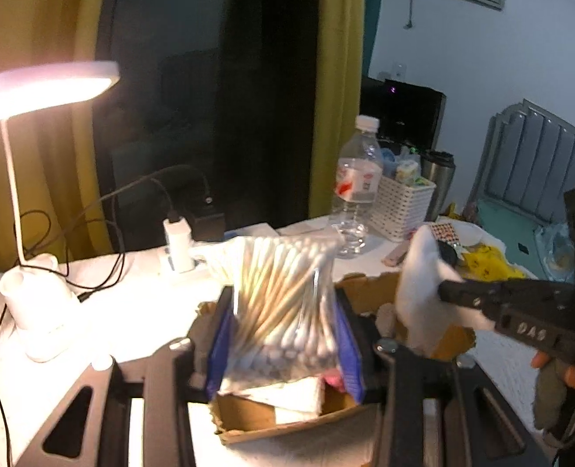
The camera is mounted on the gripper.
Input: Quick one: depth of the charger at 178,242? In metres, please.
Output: 0.305 metres
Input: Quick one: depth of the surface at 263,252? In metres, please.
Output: 0.132 metres
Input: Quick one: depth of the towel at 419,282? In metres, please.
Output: 0.189 metres
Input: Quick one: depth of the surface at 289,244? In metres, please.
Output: 0.136 metres
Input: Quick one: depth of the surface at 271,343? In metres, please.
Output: 0.111 metres
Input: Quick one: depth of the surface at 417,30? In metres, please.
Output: 1.458 metres
